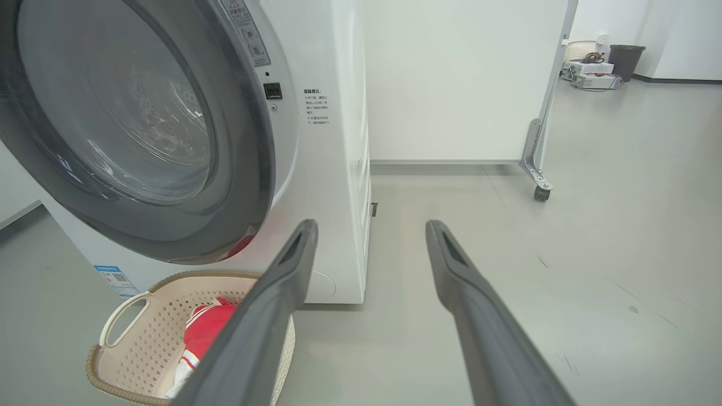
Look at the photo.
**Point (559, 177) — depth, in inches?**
roughly 39.4 in

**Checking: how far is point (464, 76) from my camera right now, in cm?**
roughly 83.8 cm

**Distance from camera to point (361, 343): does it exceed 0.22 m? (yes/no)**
yes

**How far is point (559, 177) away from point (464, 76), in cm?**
roughly 53.5 cm

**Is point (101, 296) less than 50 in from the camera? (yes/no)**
yes

